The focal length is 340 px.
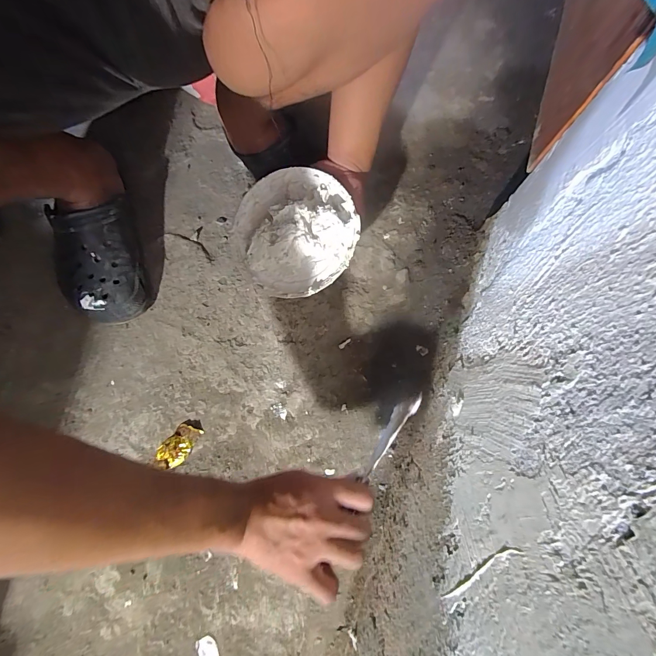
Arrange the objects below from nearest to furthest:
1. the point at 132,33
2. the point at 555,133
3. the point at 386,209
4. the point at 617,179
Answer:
the point at 617,179 → the point at 132,33 → the point at 555,133 → the point at 386,209

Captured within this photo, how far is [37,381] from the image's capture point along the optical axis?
18.62 inches

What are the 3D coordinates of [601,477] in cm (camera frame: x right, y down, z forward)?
(13.1, 7.2, 16.1)

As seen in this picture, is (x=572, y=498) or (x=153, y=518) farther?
(x=153, y=518)

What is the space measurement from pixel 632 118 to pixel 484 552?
0.312 m

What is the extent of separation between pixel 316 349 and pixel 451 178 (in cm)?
36.2

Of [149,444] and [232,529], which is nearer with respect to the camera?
[232,529]

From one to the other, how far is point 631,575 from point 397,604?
10.67 inches

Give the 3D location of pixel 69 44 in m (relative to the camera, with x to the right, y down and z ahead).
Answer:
(-0.228, -0.250, 0.296)

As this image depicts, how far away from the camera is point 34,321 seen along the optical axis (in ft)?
1.655

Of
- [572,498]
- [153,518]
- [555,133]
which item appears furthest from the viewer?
[555,133]

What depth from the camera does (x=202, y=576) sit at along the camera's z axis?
424 millimetres

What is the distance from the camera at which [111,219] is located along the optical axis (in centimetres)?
45.7

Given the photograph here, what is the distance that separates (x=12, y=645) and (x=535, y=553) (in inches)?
23.55

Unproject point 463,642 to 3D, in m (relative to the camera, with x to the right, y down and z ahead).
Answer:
(0.089, 0.207, 0.221)

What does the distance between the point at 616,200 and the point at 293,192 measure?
0.354 meters

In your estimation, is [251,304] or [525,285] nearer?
[525,285]

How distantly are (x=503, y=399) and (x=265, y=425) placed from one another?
12.35 inches

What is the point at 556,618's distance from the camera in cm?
16.0

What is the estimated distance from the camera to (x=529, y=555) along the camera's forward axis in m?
0.190

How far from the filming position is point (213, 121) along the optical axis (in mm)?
574

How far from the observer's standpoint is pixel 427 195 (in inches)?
21.41

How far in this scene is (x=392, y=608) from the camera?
34.0 cm
